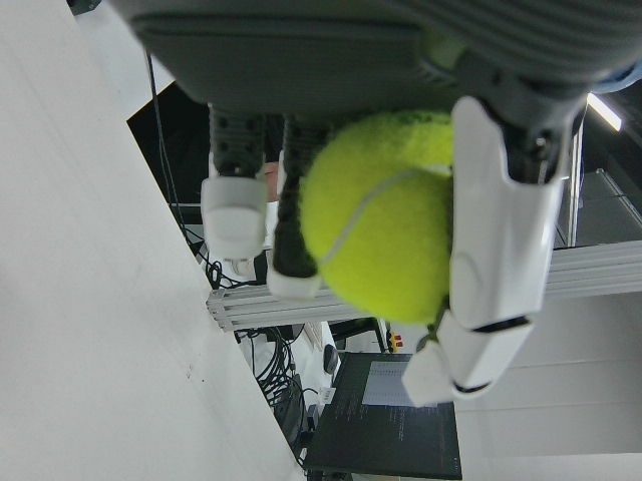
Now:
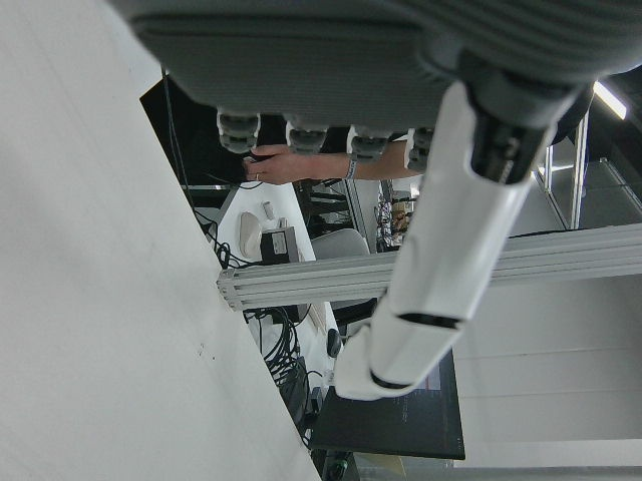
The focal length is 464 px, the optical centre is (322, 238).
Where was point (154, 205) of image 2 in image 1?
[142, 227]
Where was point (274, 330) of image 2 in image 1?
[268, 347]
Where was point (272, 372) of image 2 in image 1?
[265, 391]
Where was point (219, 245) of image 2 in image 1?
[210, 264]
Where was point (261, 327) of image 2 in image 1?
[253, 346]
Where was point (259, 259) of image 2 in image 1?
[252, 278]
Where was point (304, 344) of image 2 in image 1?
[299, 361]
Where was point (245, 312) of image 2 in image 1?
[236, 331]
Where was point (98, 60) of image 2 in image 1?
[84, 83]
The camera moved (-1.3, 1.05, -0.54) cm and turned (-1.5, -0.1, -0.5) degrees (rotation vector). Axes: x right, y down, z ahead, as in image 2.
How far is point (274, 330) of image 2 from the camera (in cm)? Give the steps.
Match in image 1: (268, 347)
Lens distortion: small
Without the rotation = (268, 347) rotated by (1.5, 0.1, 0.5) degrees = (268, 334)
Shift in x = 268 - 274 = -6 px, too small to triangulate
Depth ≈ 104.9 cm
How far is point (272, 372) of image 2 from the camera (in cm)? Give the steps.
Match in image 1: (265, 391)
Lens distortion: small
Without the rotation = (265, 391) rotated by (1.5, 0.1, 0.5) degrees = (265, 377)
Shift in x = 265 - 272 = -7 px, too small to triangulate
Depth ≈ 100.7 cm
